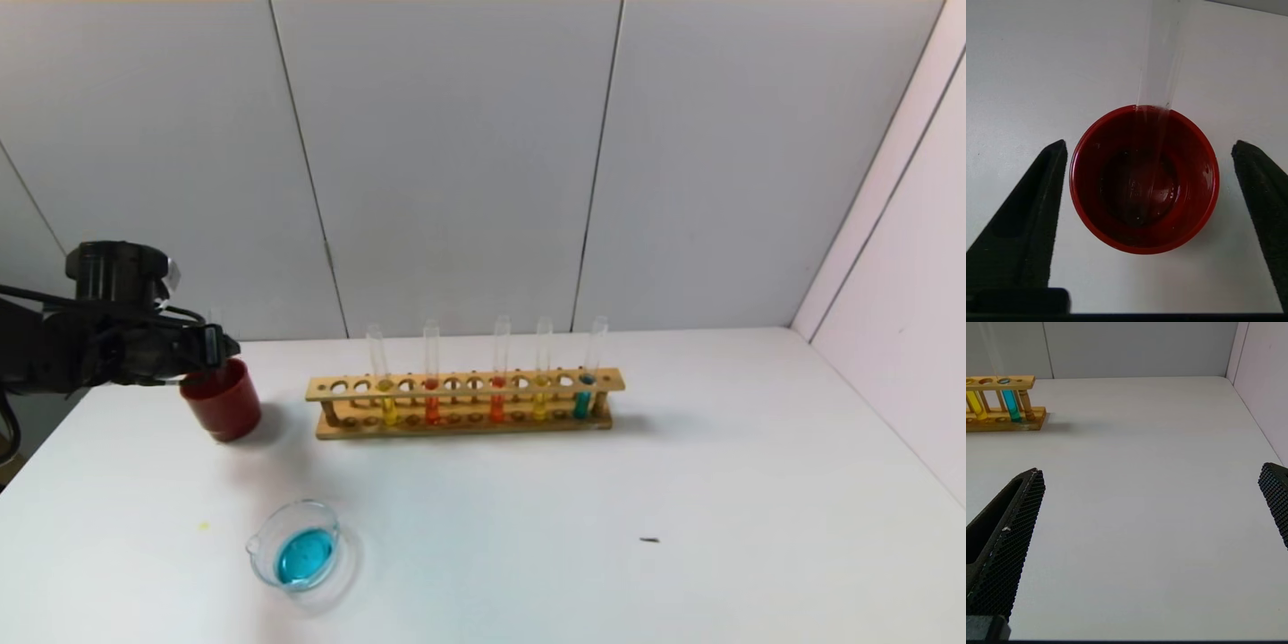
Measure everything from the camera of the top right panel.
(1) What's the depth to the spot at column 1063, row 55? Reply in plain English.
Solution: The spot at column 1063, row 55 sits about 26.6 cm away.
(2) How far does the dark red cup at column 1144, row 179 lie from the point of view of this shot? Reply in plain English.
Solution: I'd estimate 23.8 cm.
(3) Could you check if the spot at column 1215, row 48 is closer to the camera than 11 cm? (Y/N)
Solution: N
